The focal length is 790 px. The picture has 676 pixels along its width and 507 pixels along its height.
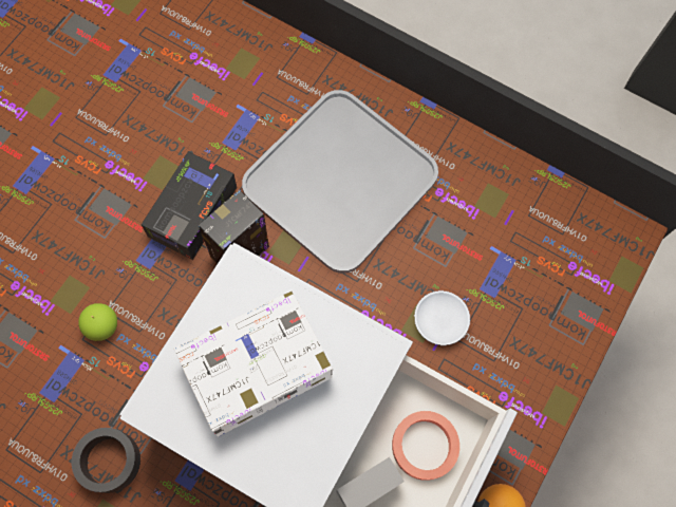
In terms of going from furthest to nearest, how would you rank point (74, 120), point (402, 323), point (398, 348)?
point (74, 120)
point (402, 323)
point (398, 348)

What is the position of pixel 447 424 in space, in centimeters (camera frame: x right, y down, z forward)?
(17.0, 26.6, 123.6)

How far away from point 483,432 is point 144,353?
60.4cm

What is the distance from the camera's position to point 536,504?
1999mm

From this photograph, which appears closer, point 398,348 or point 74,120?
point 398,348

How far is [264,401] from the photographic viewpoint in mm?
1078

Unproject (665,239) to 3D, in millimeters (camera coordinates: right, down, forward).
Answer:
(927, -40, 2243)

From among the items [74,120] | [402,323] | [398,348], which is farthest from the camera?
[74,120]

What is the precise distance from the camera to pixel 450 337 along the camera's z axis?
142.6cm

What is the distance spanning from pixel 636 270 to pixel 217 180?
0.799 m

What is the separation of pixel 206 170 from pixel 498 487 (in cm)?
75.1

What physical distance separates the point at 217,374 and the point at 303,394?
0.460 ft

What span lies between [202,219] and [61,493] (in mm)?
522

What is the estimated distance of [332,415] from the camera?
1.148 m

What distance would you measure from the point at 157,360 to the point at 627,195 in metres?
0.917

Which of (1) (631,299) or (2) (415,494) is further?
(1) (631,299)

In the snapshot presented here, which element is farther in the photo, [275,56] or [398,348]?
[275,56]

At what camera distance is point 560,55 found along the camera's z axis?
2430 mm

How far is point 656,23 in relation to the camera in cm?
247.7

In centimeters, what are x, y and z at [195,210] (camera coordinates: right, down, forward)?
(-25.6, -7.7, 143.0)

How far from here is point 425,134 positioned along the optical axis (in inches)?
61.71

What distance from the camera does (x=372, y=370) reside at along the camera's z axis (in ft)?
3.842

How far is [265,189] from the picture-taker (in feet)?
4.973
